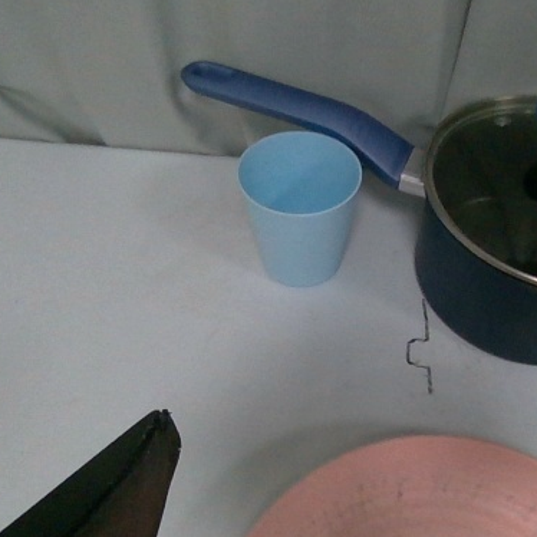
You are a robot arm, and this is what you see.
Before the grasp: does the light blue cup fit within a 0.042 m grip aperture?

no

